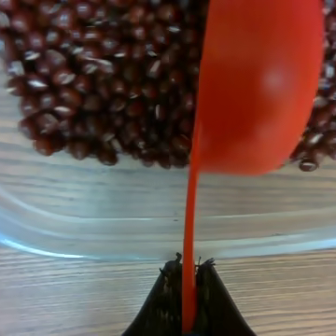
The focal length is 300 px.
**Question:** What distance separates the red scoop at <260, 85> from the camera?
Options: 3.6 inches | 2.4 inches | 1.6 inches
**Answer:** 3.6 inches

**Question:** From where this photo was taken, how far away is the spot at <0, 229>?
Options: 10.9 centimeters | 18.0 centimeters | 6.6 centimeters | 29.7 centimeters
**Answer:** 18.0 centimeters

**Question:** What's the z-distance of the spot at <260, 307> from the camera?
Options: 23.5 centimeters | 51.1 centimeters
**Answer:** 23.5 centimeters

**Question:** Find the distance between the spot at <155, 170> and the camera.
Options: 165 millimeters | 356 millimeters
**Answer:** 165 millimeters

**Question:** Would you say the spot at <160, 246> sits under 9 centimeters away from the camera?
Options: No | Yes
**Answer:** No

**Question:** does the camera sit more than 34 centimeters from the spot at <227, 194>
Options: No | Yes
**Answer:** No

